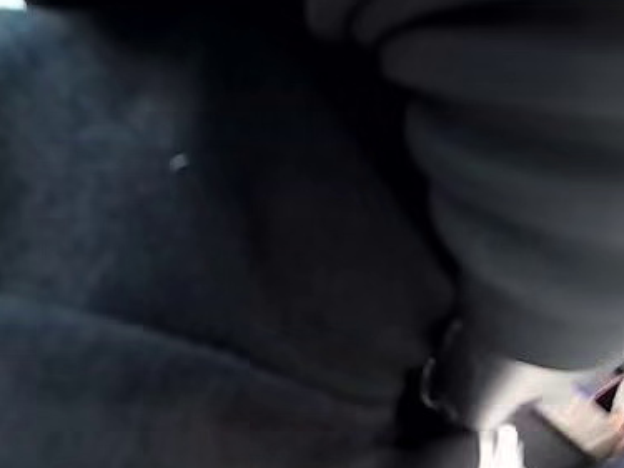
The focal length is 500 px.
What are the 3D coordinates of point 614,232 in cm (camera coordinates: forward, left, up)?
(6.2, -3.4, 0.0)

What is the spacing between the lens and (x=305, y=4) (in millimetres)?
70

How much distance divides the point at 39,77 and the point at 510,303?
3.04 inches

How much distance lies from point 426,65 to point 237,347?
4.6 cm

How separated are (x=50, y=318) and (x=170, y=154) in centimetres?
3.2

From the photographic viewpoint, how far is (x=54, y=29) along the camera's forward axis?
8.0 cm

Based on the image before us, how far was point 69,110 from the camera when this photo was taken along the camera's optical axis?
0.079 m

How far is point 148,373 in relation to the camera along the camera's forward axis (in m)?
0.070

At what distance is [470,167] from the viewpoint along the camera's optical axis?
66 mm

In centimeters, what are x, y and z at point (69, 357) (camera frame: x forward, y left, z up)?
(6.7, 3.5, -1.7)

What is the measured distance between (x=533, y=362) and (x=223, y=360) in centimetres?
4.8

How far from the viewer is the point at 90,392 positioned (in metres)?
0.066

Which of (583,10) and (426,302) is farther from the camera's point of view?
(426,302)

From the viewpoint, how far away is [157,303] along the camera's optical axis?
7.4 centimetres

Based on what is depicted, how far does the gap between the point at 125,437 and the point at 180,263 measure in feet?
0.088

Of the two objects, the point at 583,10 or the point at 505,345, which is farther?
the point at 505,345

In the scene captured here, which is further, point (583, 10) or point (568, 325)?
point (568, 325)

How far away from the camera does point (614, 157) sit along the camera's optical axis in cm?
5.8

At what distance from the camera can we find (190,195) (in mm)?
80

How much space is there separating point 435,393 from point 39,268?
0.226ft

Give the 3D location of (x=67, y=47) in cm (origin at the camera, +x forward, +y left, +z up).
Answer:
(8.0, 3.8, 2.9)
